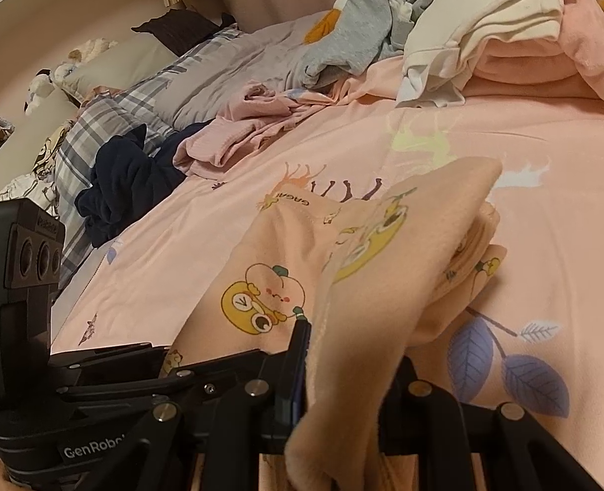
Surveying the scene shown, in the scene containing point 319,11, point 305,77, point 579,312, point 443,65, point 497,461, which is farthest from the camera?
point 319,11

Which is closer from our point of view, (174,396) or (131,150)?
(174,396)

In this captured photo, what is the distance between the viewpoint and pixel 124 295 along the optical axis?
13.75 inches

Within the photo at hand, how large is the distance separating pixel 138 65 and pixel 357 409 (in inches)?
49.41

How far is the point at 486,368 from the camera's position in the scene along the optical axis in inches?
4.57

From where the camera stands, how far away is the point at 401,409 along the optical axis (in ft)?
0.234

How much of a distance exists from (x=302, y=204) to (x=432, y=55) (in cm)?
22.9

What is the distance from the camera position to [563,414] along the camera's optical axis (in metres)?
0.080

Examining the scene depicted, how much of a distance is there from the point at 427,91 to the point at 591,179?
207 millimetres

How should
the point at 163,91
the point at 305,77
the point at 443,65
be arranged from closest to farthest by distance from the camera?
the point at 443,65, the point at 305,77, the point at 163,91

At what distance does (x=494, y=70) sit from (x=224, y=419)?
368mm

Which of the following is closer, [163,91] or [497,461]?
[497,461]

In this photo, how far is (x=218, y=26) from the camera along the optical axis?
1.039m

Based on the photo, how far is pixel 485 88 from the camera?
10.62 inches

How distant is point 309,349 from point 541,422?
10.9 cm

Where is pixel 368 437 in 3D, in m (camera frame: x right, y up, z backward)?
(0.015, -0.048, -0.065)

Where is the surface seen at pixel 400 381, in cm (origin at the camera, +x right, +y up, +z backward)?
(2.8, -4.0, -8.0)

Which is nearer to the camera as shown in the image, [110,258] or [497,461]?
[497,461]

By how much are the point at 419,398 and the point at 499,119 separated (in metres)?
0.283

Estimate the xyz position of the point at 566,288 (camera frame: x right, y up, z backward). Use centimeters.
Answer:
(13.7, -2.2, -11.4)

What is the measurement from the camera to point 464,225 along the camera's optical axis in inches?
2.82

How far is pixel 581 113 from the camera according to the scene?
18.2 centimetres

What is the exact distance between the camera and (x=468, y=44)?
225 mm
